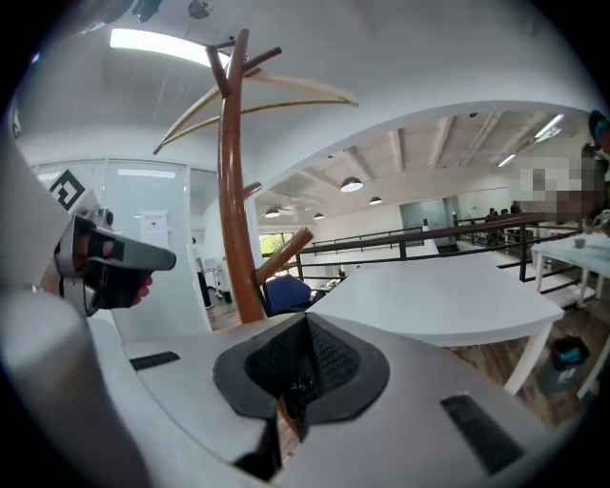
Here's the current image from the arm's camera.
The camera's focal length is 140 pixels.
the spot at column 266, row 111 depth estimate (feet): 7
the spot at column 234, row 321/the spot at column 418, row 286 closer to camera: spot at column 418, row 286
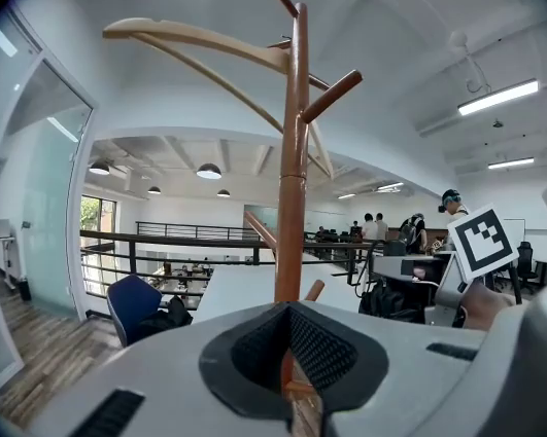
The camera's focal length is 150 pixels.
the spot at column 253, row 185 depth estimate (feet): 22
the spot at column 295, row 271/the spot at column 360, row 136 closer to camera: spot at column 295, row 271
